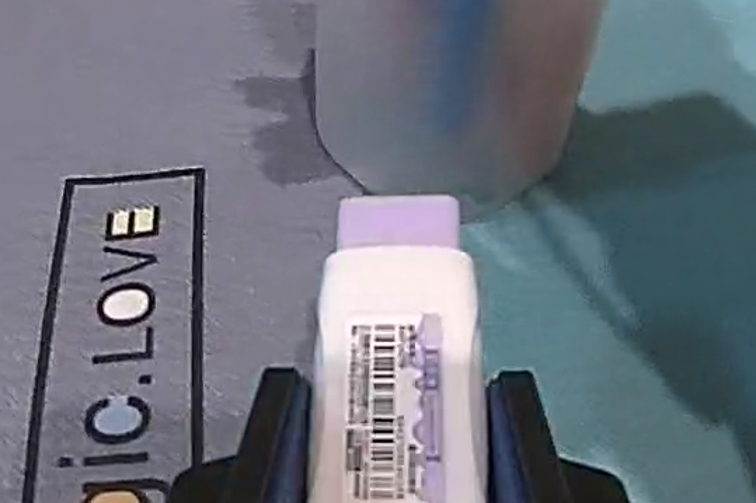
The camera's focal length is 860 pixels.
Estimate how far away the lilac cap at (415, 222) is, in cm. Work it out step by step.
Actual size ≈ 2.0 cm
Edge pixels: (338, 222), (459, 222)
Apparent size = 459 − 338 = 121 px
Distance = focal length × actual size / apparent size = 860 × 2.0 / 121 = 14.2 cm
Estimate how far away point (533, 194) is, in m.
0.237
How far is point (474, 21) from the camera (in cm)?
18.2
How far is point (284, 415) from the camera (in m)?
0.108
